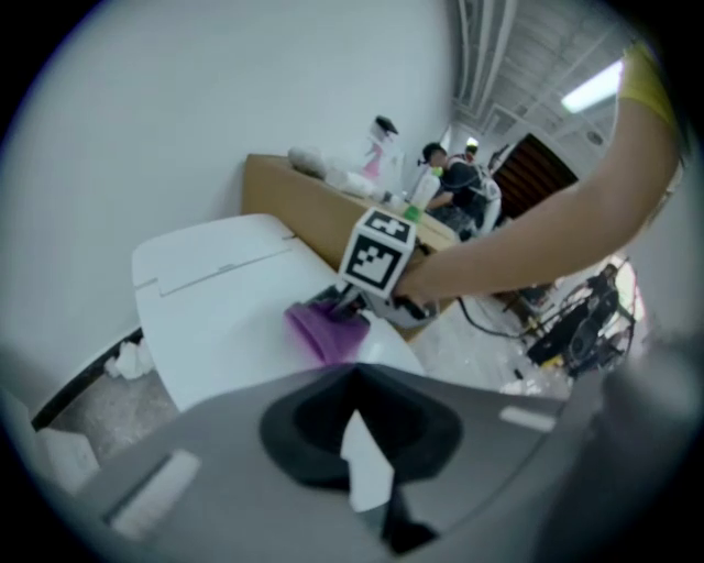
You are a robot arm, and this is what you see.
[request] Estimate the camera's range to the point at (360, 341). Use meters.
[reply] 0.293 m.
[request] Say the depth of the point at (268, 254). Use meters.
[reply] 0.358 m.
[request] Which of the two, the point at (325, 272) or the point at (393, 143), is further from the camera?
[reply] The point at (393, 143).
[request] how far away is the point at (386, 356) from the camera in this shot
Use meters.
[reply] 0.299 m.
[request] camera to the point at (458, 366) distance pls
Use meters.
[reply] 0.958 m.
[request] Checking: how far is the point at (458, 366) from the point at (386, 356)? Use meters.
[reply] 1.026 m.
[request] Work out how far the point at (361, 140) is from the camera's viewpoint. Use meters.
[reply] 0.878 m.
[request] Any idea how far the point at (360, 341) is from the point at (393, 143)? Use meters.
[reply] 1.700 m.
